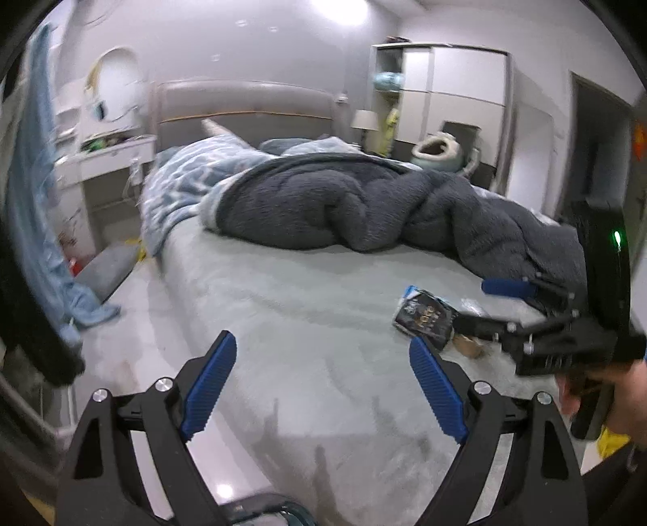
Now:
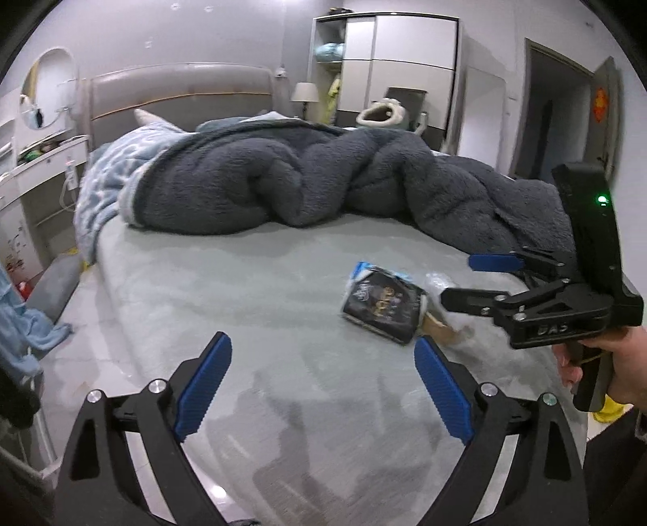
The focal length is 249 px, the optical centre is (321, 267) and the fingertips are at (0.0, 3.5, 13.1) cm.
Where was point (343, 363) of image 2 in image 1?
[391, 358]
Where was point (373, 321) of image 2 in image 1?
[416, 330]
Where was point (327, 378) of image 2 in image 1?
[378, 367]
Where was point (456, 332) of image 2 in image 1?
[478, 347]
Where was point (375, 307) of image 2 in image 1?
[419, 320]
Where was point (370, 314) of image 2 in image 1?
[415, 325]
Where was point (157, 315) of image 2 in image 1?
[236, 307]
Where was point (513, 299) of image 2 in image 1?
[524, 328]
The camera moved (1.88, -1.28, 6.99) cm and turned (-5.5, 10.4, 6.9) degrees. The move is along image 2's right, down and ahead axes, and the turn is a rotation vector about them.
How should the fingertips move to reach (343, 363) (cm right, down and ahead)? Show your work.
Match in image 1: (391, 358)
Lens distortion: too large to triangulate
Estimated depth: about 19.7 cm
Right of the camera: about 1.9 cm
Down from the camera: about 7.9 cm
From the fingertips = (right, down, depth) - fingertips = (1.9, 7.9, 19.7) - (0.0, 3.5, 13.1) = (1.9, 4.4, 6.6) cm
If I closed now, would that point be between the fingertips? no
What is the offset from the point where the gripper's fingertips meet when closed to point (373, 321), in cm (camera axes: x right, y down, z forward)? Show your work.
Match in image 1: (416, 330)
Lens distortion: too large to triangulate
Estimated depth: about 21.8 cm
Right of the camera: about 4.7 cm
Down from the camera: about 4.8 cm
From the fingertips = (right, down, depth) - fingertips = (4.7, 4.8, 21.8) - (0.0, 3.5, 13.1) = (4.7, 1.3, 8.7) cm
If I closed now, would that point be between the fingertips? no
